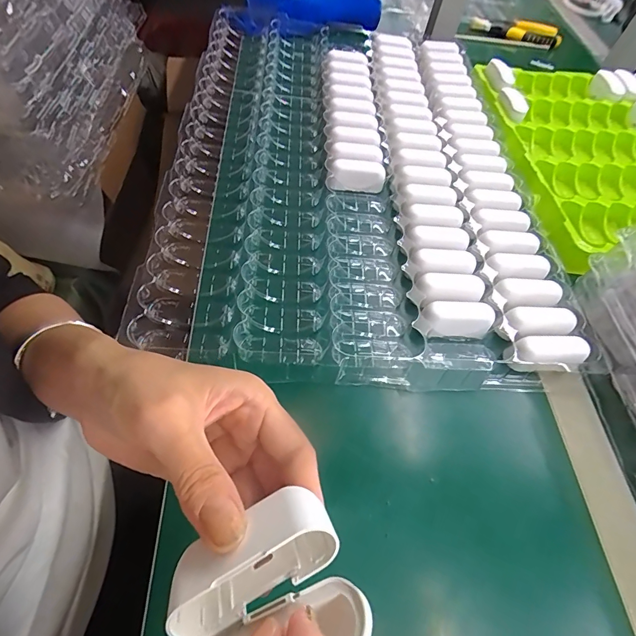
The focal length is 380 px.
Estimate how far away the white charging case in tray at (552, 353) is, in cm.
31.7
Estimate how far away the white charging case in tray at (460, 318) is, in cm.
32.9
